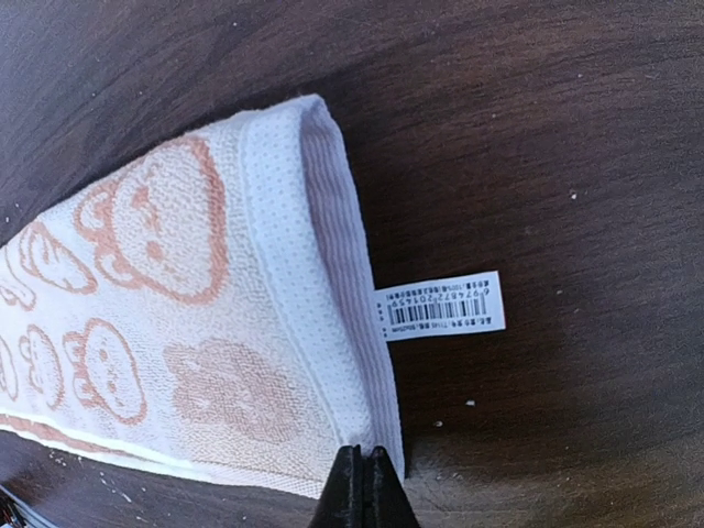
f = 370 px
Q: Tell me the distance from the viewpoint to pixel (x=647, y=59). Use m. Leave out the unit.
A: 0.070
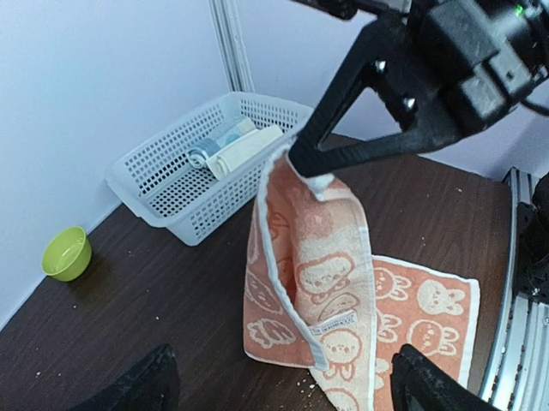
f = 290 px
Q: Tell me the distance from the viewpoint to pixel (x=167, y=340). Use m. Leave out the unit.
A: 0.341
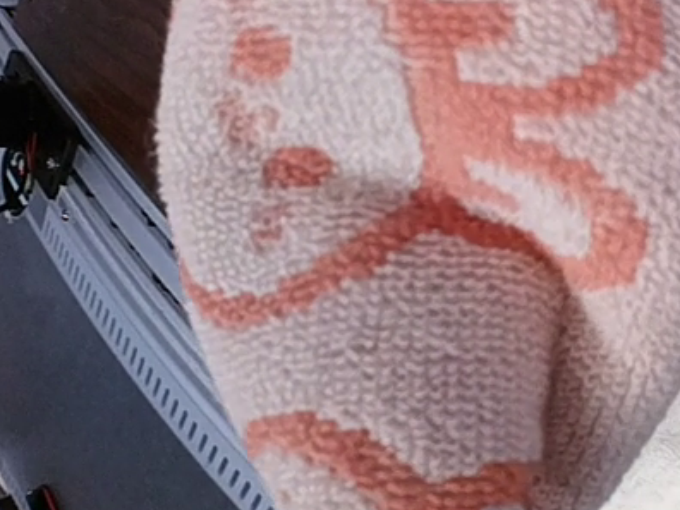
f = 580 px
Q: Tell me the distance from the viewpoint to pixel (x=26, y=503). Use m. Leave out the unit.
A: 0.597
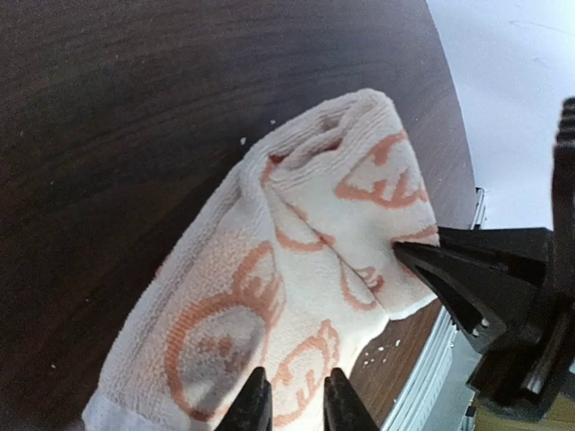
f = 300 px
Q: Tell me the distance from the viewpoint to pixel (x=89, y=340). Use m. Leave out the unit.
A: 0.082
